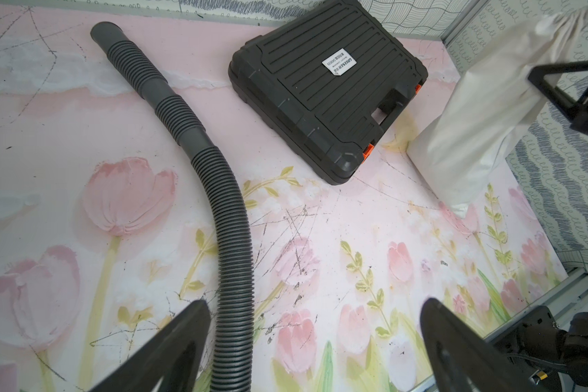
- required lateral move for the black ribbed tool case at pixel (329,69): right
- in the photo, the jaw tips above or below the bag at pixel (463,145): below
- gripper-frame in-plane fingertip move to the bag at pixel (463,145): 26 cm right, 4 cm down
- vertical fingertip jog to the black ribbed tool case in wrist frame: 7 cm up
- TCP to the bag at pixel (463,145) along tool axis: 32 cm
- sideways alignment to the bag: 26 cm right
